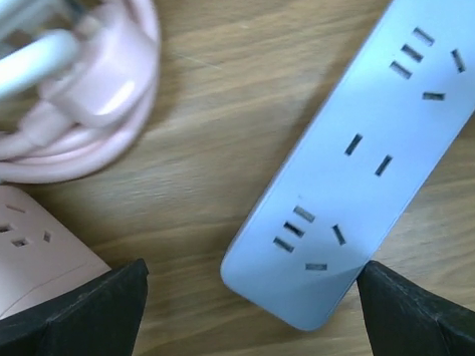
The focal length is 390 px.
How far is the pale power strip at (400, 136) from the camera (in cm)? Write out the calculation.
True size ≈ 4.2 cm
Edge pixels: (334, 90), (437, 162)
Size in the image = √((437 - 334)² + (162 - 90)²) = 126 px
Depth = focal length × true size / size in the image = 390 × 4.2 / 126 = 13.0 cm
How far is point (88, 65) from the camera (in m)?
0.11
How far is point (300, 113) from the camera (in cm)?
15.5
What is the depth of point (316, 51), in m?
0.15
